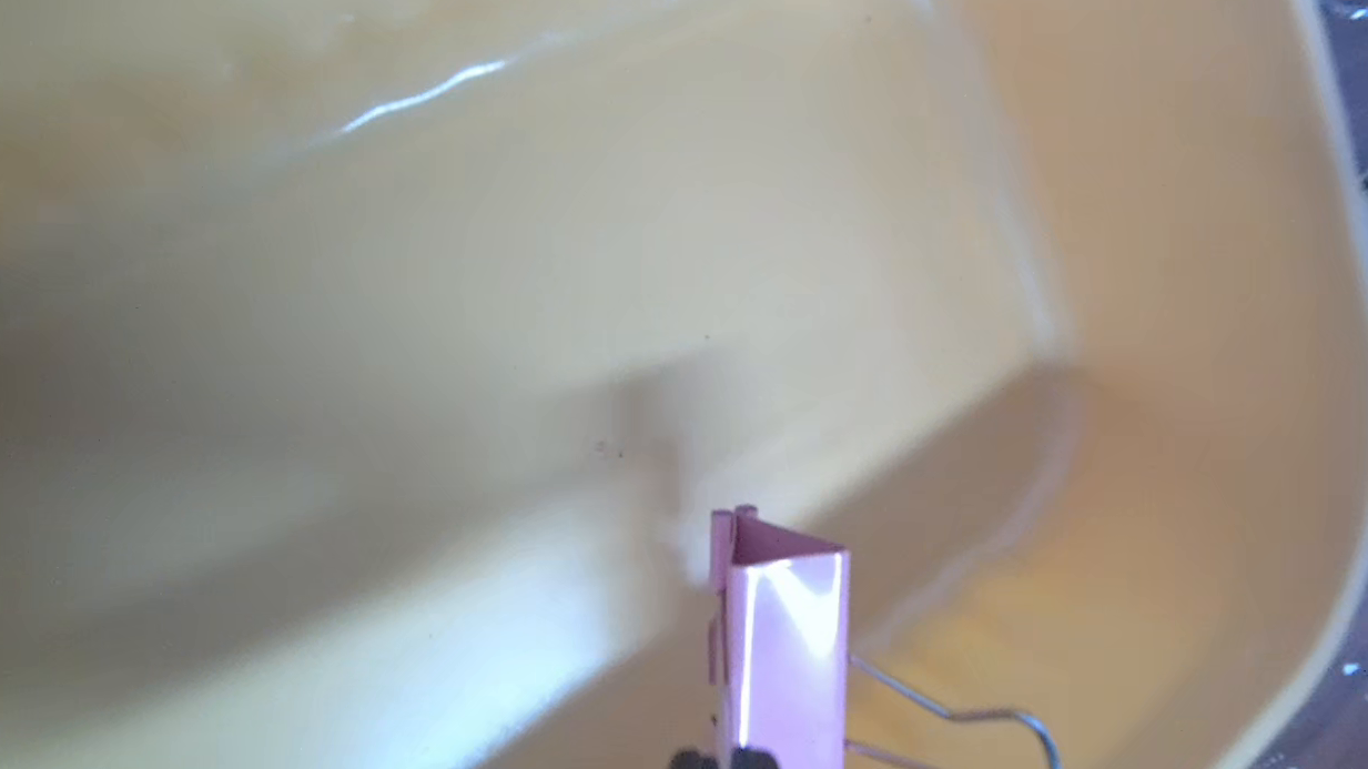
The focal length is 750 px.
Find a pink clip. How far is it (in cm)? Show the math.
Pixel: (776, 638)
Opposite edges: (714, 683), (846, 684)
Size in the image = sqrt((846 - 714)^2 + (684 - 683)^2) = 132 px
True size ≈ 2.1 cm
Distance from the camera = focal length * true size / size in the image = 750 * 2.1 / 132 = 11.9 cm
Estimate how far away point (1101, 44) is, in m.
0.149
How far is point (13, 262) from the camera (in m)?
0.103
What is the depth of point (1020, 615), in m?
0.168
